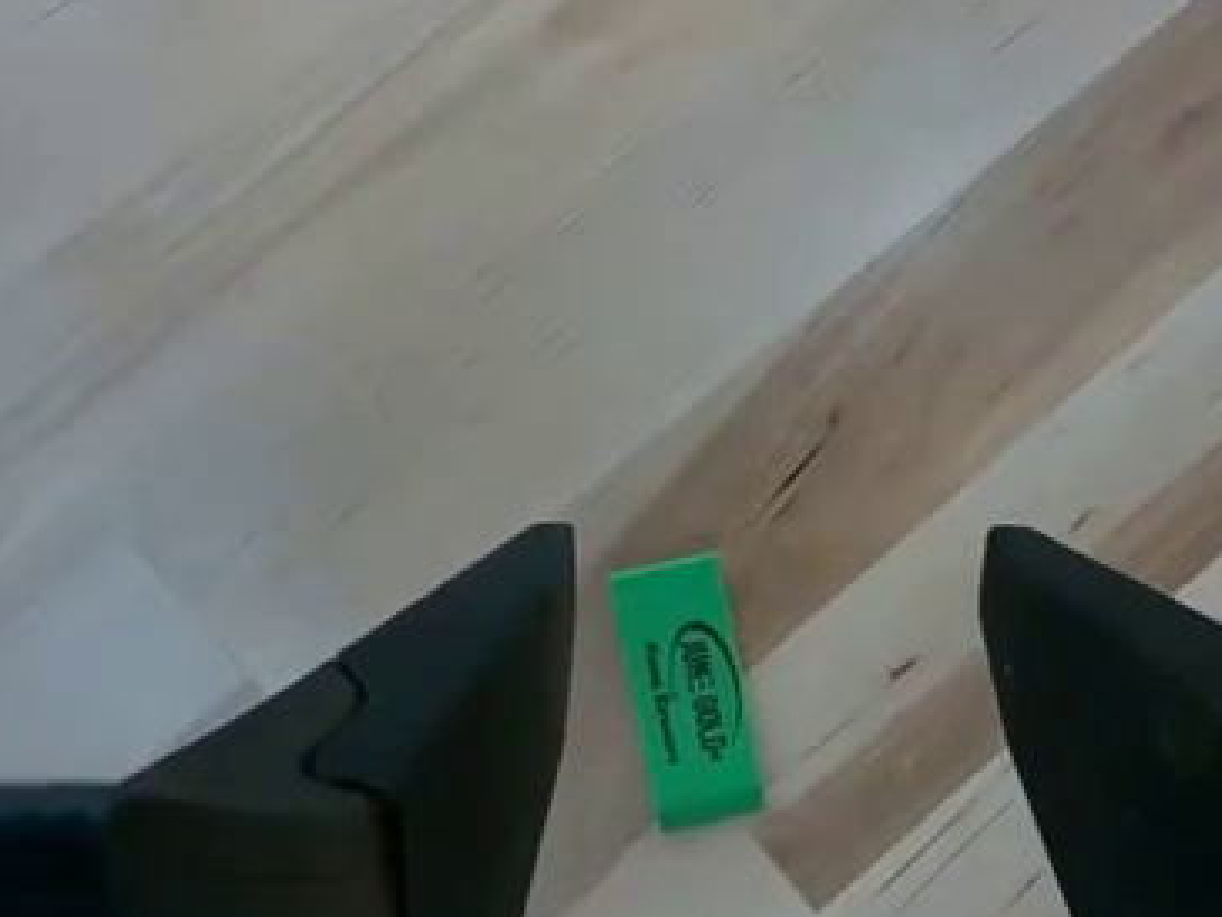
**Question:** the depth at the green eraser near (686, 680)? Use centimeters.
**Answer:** 19.0 cm

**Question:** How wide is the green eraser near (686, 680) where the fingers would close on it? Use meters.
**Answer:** 0.020 m

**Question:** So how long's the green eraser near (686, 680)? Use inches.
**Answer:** 1.8 in

